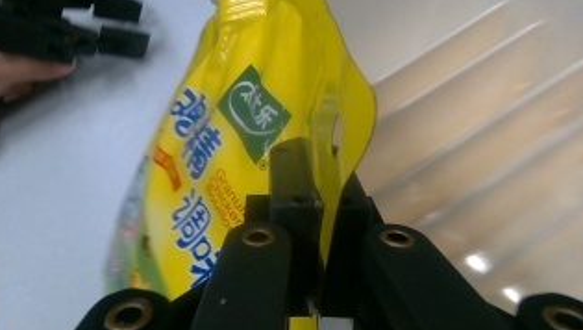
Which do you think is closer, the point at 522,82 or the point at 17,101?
the point at 522,82

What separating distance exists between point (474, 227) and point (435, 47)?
0.096m

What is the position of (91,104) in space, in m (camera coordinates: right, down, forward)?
(-0.167, -0.050, 0.323)

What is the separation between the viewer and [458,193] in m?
0.226

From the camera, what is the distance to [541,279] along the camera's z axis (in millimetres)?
202

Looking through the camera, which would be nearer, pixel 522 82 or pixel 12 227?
pixel 522 82

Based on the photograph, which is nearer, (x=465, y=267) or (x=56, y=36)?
(x=465, y=267)

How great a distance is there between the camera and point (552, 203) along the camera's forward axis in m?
0.219

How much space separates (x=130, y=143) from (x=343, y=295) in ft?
0.826

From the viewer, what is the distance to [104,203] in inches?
10.69

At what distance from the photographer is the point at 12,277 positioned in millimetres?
254

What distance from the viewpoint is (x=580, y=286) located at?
0.198 meters

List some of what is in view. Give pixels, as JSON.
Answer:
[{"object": "yellow film", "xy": [295, 69]}]

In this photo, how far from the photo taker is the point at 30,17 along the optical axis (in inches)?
10.70

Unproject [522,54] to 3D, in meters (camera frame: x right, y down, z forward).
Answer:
(0.117, -0.056, 0.210)

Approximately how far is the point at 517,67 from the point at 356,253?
182 mm

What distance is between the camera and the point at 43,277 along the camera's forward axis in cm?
25.0

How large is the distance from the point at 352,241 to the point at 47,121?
0.330 m
